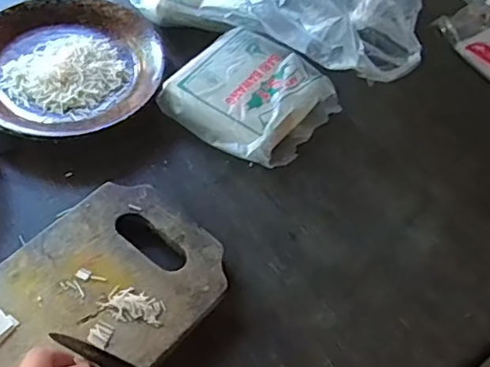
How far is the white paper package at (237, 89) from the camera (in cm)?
53.3
